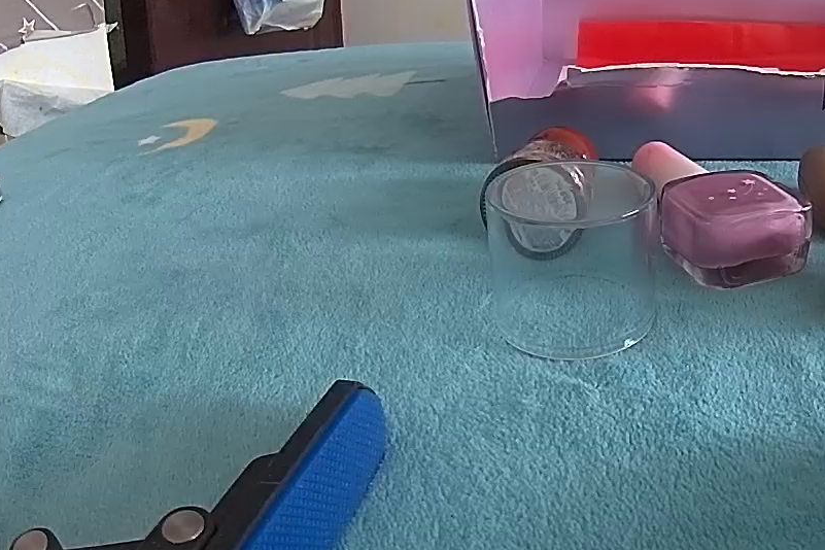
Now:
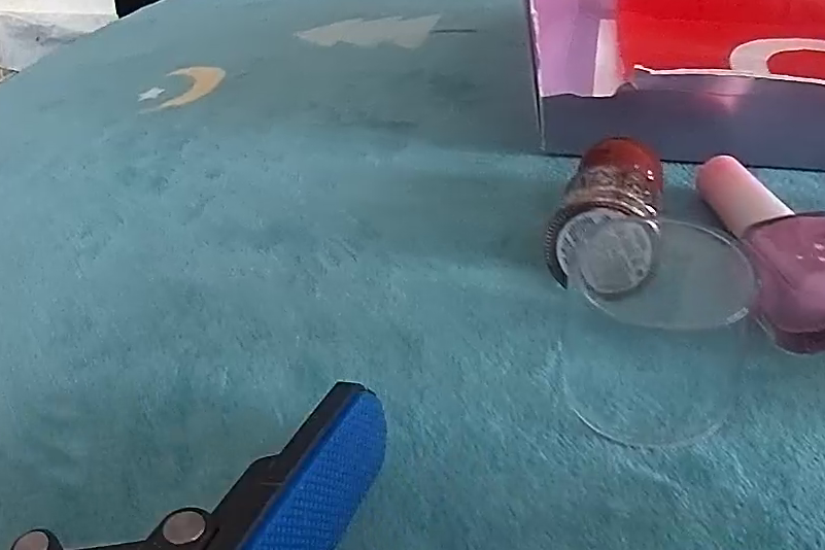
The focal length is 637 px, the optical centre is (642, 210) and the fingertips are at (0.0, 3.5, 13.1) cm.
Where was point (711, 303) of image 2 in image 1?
[632, 248]
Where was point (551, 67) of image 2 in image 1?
[499, 79]
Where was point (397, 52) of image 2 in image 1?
[374, 99]
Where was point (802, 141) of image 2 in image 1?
[738, 132]
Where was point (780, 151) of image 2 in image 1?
[719, 144]
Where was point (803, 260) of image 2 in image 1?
[714, 200]
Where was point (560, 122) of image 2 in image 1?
[508, 125]
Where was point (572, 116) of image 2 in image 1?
[518, 119]
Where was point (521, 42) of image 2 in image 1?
[474, 63]
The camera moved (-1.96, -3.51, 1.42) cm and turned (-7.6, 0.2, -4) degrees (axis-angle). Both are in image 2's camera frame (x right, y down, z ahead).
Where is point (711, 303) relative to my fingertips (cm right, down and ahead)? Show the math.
Same point in image 1: (632, 248)
Lens distortion: small
Without the rotation = (632, 248) rotated by (7.6, -0.2, 4) degrees = (630, 163)
Disparity in y = 163 - 303 = -140 px
Pixels from centre = 163 - 210 = -47 px
Depth = (focal length × move down - pixels from centre × move ahead) / disparity = (637 × (-3.51) - (-47) × 1.42) / (-140) = (-2235.87 - (-66.74)) / (-140) = -2169.13 / (-140) = 15.5 cm
Right of the camera = (x - centre x) × depth / focal length = (711 - 642) × 15.5 / 637 = 1.7 cm
Down from the camera = (y - centre y) × depth / focal length = (303 - 210) × 15.5 / 637 = 2.3 cm
From the fingertips = (right, down, depth) - fingertips = (1.7, 2.3, 15.5) - (0.0, 3.5, 13.1) = (1.7, -1.2, 2.4) cm
Would the fingertips close on that exact spot? no
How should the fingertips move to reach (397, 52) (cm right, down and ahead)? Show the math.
Same point in image 1: (374, 99)
Lens distortion: large, but it mostly cancels out here
Without the rotation = (374, 99) rotated by (7.6, -0.2, 4) degrees = (374, -10)
Disparity in y = -10 - 52 = -62 px
Pixels from centre = -10 - 210 = -220 px
Depth = (focal length × move down - pixels from centre × move ahead) / disparity = (637 × (-3.51) - (-220) × 1.42) / (-62) = (-2235.87 - (-312.4)) / (-62) = -1923.47 / (-62) = 31.0 cm
Right of the camera ≈ -12.9 cm
Down from the camera ≈ -8.4 cm
From the fingertips = (right, down, depth) - fingertips = (-12.9, -8.4, 31.0) - (0.0, 3.5, 13.1) = (-12.9, -11.9, 17.9) cm
Would the fingertips close on that exact spot? no
